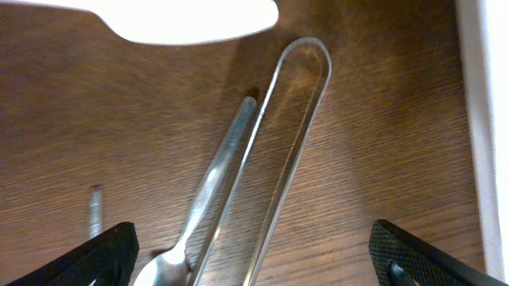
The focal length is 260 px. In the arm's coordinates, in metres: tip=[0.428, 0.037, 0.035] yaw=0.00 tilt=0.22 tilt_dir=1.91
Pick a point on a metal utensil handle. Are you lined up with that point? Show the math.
Metal utensil handle: at (218, 167)
Spot straight below the gripper: (260, 186)
Offset right in the picture ≈ -0.022 m
Offset up in the picture ≈ 0.011 m
Picture right, in the arm's axes = (cos(yaw), sin(yaw)) = (cos(0.00), sin(0.00)) = (1.000, 0.000)
Picture up, in the arm's axes = (-sin(yaw), cos(yaw)) = (0.000, 1.000)
Move = offset right × picture right + offset up × picture up = -0.022 × (1.000, 0.000) + 0.011 × (0.000, 1.000) = (-0.022, 0.011) m
Goal = tip + move = (0.428, 0.037) + (-0.022, 0.011) = (0.406, 0.048) m
Length of the move = √((-0.022)² + 0.011²) = 0.025 m
Lined up (within 0.02 m)? 0.025 ≥ 0.02, so no
